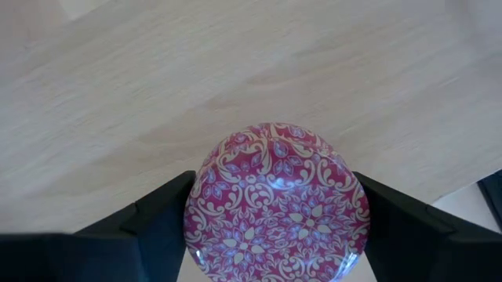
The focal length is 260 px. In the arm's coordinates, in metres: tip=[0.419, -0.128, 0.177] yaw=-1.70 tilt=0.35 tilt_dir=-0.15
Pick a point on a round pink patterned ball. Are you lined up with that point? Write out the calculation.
Round pink patterned ball: at (274, 204)
Going straight down, the gripper lands at: (274, 183)
Offset right in the picture ≈ -0.003 m
Offset up in the picture ≈ 0.000 m
Picture right, in the arm's axes = (cos(yaw), sin(yaw)) = (cos(-1.70), sin(-1.70)) = (-0.129, -0.992)
Picture up, in the arm's axes = (-sin(yaw), cos(yaw)) = (0.992, -0.129)
Move = offset right * picture right + offset up * picture up = -0.003 * (-0.129, -0.992) + 0.000 * (0.992, -0.129) = (0.000, 0.003) m
New position = tip + move = (0.419, -0.128) + (0.000, 0.003) = (0.419, -0.125) m
Distance to move = sqrt(0.000^2 + 0.003^2) = 0.003 m
Lined up (within 0.02 m)? 0.003 < 0.02, so yes
